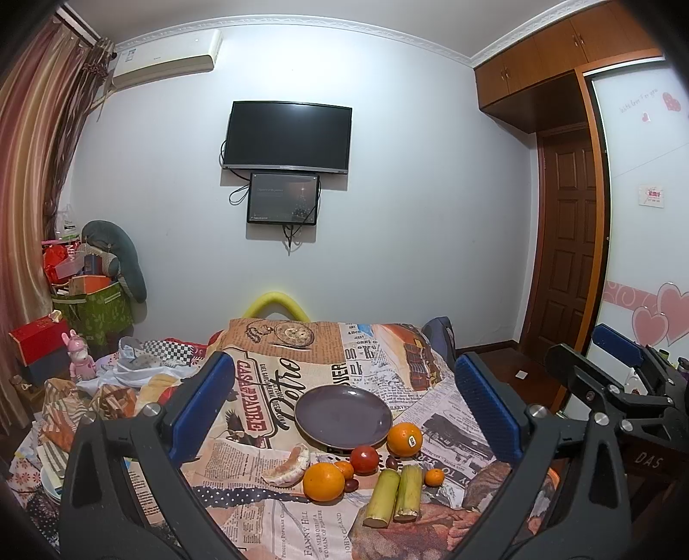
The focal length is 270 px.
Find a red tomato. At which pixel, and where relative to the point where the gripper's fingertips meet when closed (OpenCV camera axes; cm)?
(364, 460), offset (2.9, 24.8, 21.0)

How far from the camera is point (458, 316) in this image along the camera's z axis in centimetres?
187.8

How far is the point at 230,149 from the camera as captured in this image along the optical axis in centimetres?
125.6

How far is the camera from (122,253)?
1.129 meters

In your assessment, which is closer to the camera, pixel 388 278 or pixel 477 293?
pixel 388 278

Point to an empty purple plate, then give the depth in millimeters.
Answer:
(343,415), 482 millimeters

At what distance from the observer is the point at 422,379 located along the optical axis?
2.074 ft

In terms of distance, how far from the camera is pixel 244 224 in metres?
1.423

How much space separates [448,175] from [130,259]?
2122mm

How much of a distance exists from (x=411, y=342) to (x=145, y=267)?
1.560m

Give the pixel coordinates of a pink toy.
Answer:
(82,360)

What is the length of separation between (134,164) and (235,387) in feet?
5.244

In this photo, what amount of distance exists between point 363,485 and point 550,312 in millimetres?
2140

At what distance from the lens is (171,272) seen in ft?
4.464

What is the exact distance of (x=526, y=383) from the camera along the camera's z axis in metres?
1.507

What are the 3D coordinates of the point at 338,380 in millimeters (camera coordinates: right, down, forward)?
(-18, 256, 631)

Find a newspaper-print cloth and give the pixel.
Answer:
(267, 379)

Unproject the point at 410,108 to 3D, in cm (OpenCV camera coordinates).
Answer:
(43.9, -115.0, 149.5)

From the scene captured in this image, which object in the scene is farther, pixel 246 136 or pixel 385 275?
pixel 385 275

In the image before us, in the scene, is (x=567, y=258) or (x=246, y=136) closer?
(x=246, y=136)

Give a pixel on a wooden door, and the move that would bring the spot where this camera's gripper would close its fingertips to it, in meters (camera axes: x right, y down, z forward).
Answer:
[569, 241], offset (1.736, -0.315, 1.373)

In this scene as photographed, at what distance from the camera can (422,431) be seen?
1.480 feet
